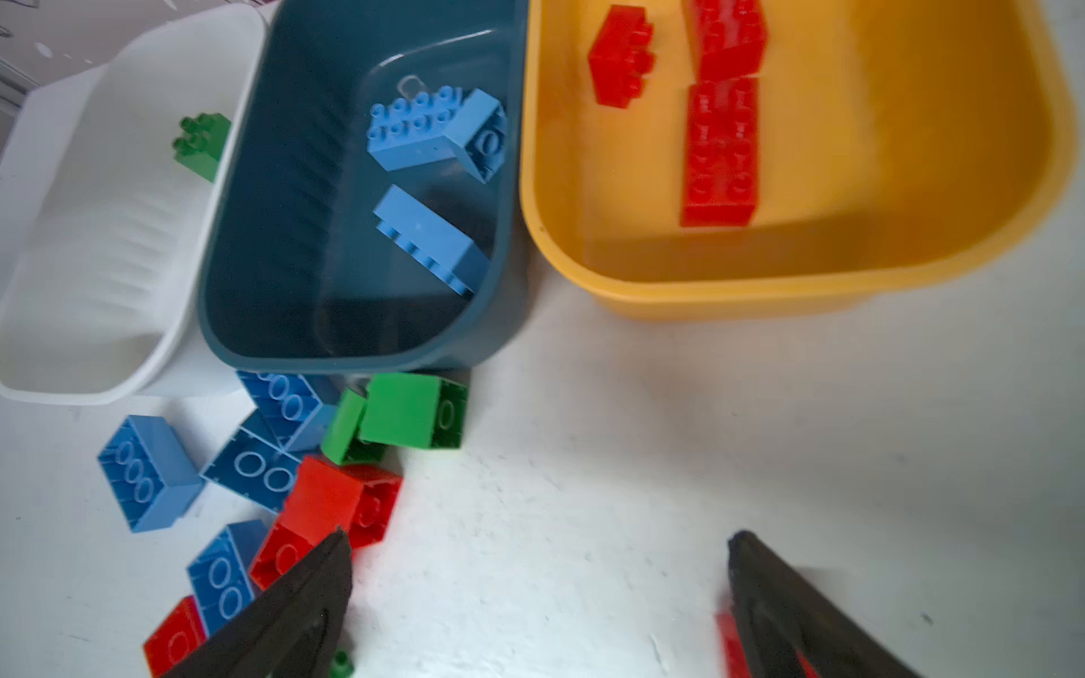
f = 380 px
Query: Compare the blue brick near (156, 483) with the yellow tub near (921, 139): which one is closer to the camera?
Result: yellow tub
Query: Longest side of the blue brick near (156, 483) — how long (meters)?
Result: 0.070
Query: Give me the direct distance from the yellow tub near (921, 139) to the blue brick near (156, 483). (in meters)
Result: 0.419
